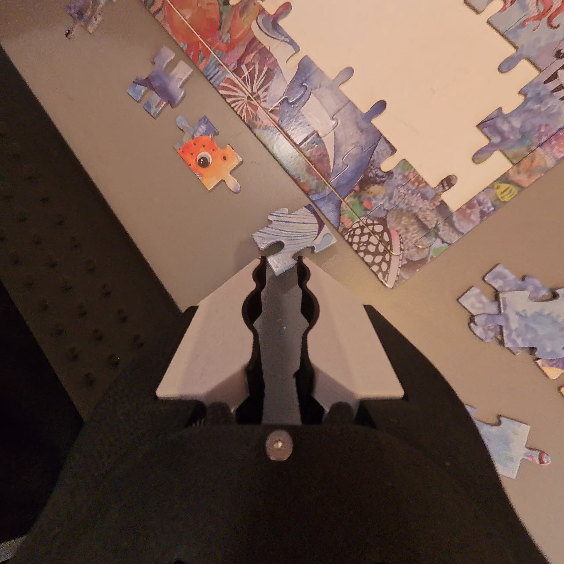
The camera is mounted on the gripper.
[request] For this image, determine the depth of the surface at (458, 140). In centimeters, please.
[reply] about 15 cm
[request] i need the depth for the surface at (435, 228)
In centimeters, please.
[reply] about 15 cm
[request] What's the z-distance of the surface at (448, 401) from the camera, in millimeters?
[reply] about 62 mm
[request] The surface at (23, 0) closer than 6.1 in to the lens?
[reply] no
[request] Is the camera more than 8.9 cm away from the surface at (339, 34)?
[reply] yes
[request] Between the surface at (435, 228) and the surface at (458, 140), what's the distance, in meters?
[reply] about 0.06 m
